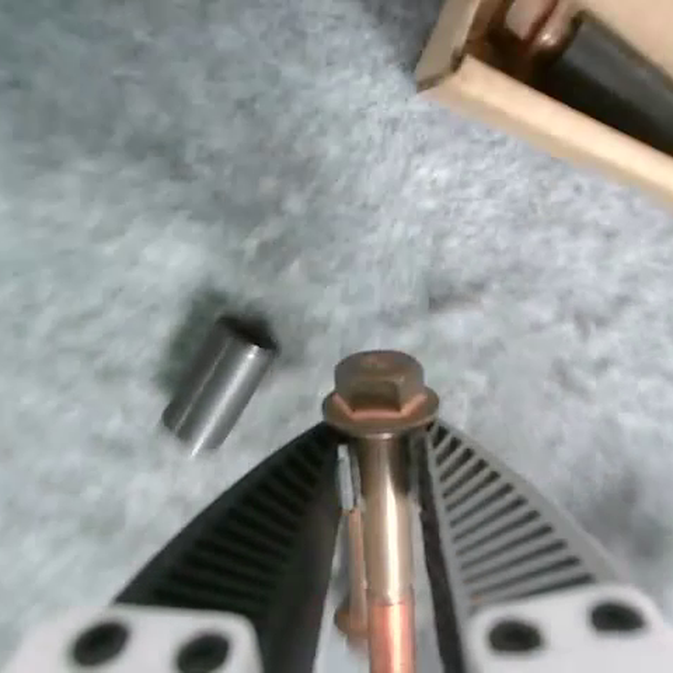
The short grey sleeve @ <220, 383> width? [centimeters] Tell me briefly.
Side to side, the width of the short grey sleeve @ <220, 383> is about 1.7 cm.
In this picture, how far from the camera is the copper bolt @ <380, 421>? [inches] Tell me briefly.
From where the picture was taken, the copper bolt @ <380, 421> is about 4.7 in away.
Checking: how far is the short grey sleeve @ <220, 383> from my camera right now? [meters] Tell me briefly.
The estimated depth of the short grey sleeve @ <220, 383> from the camera is 0.157 m.
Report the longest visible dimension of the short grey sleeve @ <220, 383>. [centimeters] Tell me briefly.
At full length, the short grey sleeve @ <220, 383> measures close to 3.7 cm.
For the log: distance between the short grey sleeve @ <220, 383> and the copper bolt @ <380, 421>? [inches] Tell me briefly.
Straight-line distance, the short grey sleeve @ <220, 383> to the copper bolt @ <380, 421>: 2.2 in.
